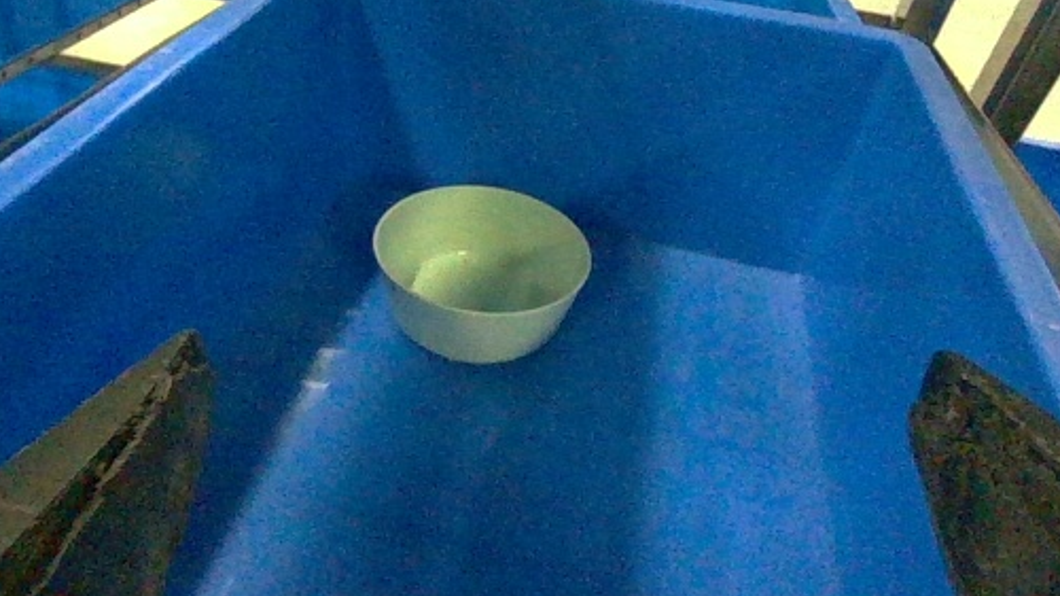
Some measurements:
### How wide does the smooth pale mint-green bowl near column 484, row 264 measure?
4.6 in.

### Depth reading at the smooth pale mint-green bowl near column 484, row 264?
20.9 in.

